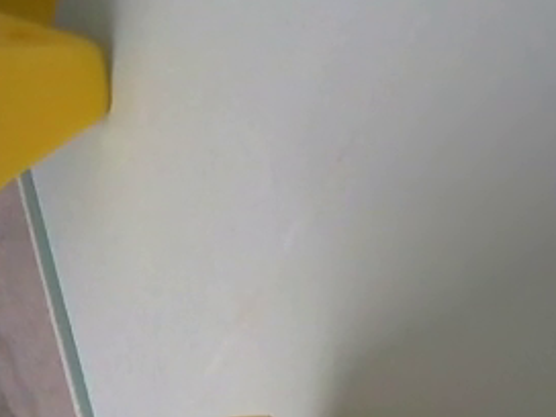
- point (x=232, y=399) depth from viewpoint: 12.9 cm
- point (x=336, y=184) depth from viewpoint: 10.2 cm
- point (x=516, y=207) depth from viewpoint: 7.6 cm
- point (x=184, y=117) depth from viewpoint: 13.7 cm
